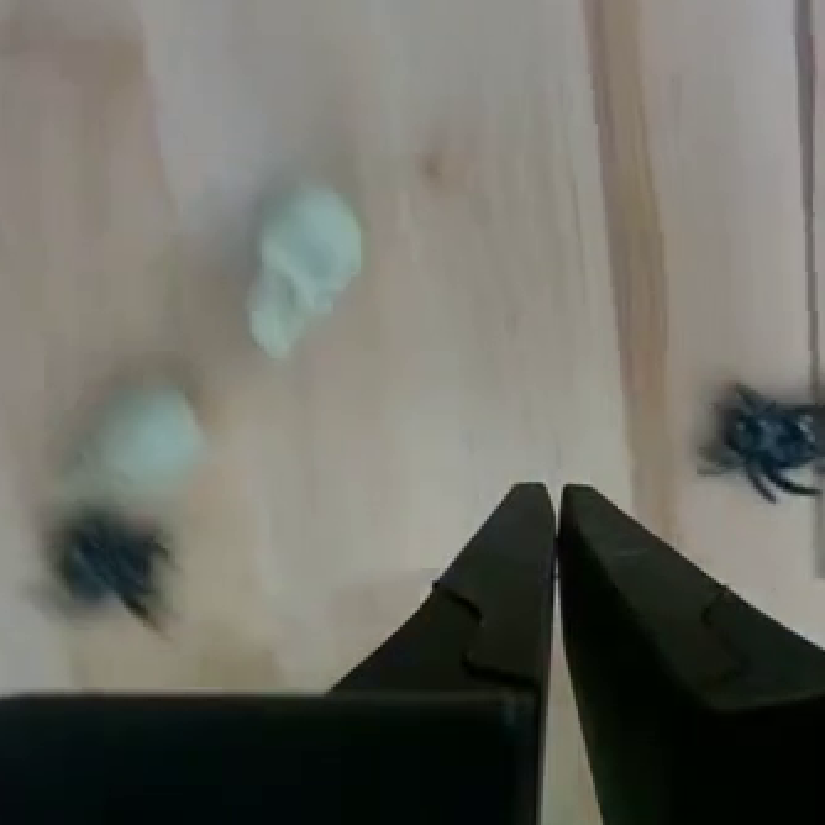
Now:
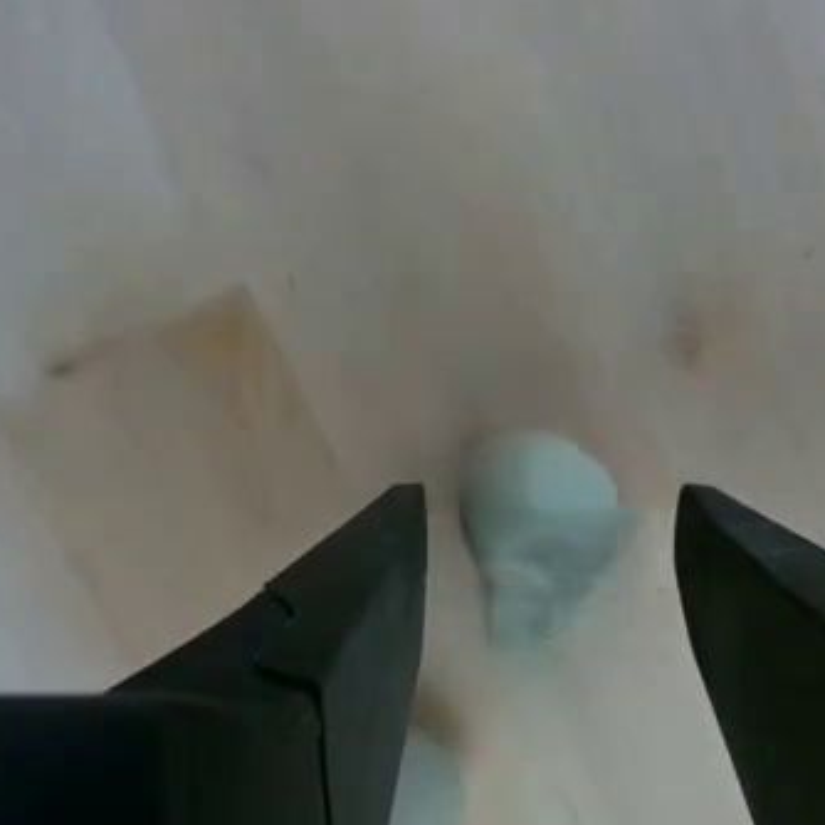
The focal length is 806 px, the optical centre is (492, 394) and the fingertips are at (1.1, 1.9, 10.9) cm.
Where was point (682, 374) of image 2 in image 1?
[427, 187]
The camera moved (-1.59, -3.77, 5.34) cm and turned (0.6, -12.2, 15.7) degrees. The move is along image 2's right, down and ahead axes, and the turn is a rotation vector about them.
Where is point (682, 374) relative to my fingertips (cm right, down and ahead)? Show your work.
Same point in image 1: (427, 187)
Lens distortion: small
With the camera's turn undone = (427, 187) rotated by (-0.6, 12.2, -15.7) degrees = (545, 198)
Disparity in y = 198 − 374 = -176 px
Pixels from centre = 198 − 394 = -196 px
Depth = (focal length × move down − pixels from centre × move ahead) ÷ disparity = (806 × (-3.77) − (-196) × 5.34) ÷ (-176) = (-3038.62 − (-1046.64)) ÷ (-176) = -1991.98 ÷ (-176) = 11.3 cm
Right of the camera = (x − centre x) × depth ÷ focal length = (682 − 492) × 11.3 ÷ 806 = 2.7 cm
Down from the camera = (y − centre y) × depth ÷ focal length = (374 − 394) × 11.3 ÷ 806 = -0.3 cm
Offset = (right, down, depth) − fingertips = (2.7, -0.3, 11.3) − (1.1, 1.9, 10.9) = (1.6, -2.2, 0.4) cm
Between the fingers? no
